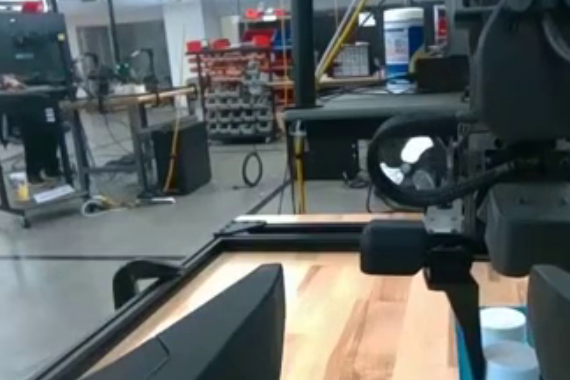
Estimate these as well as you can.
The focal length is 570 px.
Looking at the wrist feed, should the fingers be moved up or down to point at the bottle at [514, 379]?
down

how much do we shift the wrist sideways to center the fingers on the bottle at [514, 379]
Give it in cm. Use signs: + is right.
+7.8

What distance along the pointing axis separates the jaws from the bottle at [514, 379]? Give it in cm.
16.7

